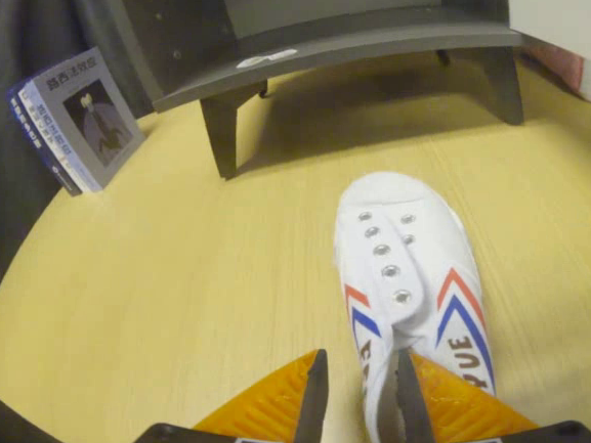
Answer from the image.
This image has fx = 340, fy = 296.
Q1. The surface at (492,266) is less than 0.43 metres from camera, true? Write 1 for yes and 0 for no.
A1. 1

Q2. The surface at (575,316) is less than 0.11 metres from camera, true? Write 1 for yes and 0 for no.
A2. 0

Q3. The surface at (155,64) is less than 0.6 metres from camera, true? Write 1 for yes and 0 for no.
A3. 1

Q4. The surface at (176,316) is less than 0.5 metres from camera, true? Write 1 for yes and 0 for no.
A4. 1

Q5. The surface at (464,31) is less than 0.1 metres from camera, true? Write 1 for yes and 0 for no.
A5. 0

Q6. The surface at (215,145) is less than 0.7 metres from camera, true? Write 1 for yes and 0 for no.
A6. 1

